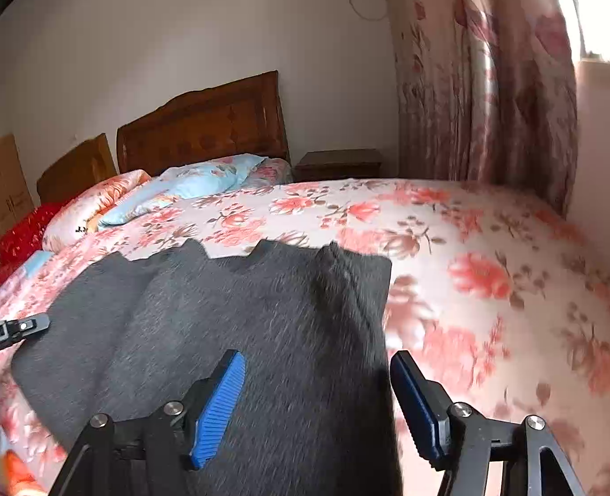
Who is nearer to the camera, pixel (x=515, y=290) or pixel (x=307, y=44)?
=> Pixel (x=515, y=290).
Pixel (x=182, y=91) farther than pixel (x=387, y=49) by? Use cm.
=> 38.2 cm.
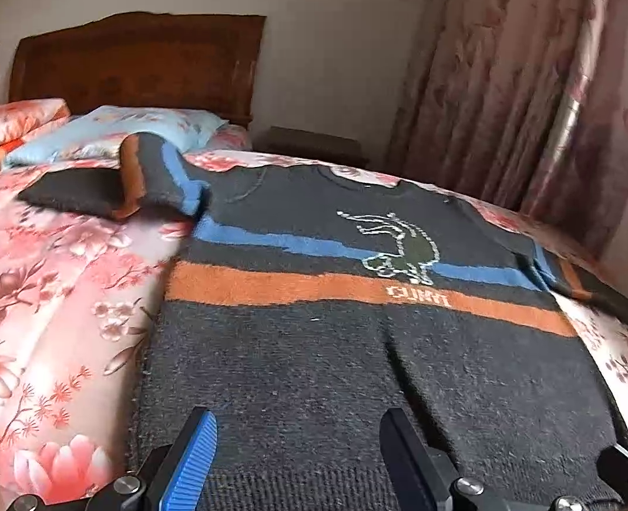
Who is nearer to the camera, pixel (x=593, y=183) or pixel (x=242, y=45)?
=> Pixel (x=593, y=183).
Pixel (x=355, y=61) farther than pixel (x=376, y=177) by? Use cm.
=> 107.9 cm.
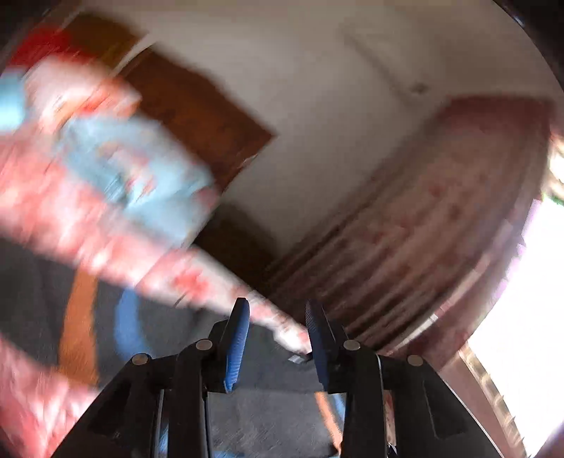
Who is nearer to the camera, pixel (x=179, y=153) or pixel (x=201, y=196)?
=> Pixel (x=179, y=153).
Pixel (x=308, y=147) farther than pixel (x=427, y=345) by? Use cm.
=> 100.0 cm.
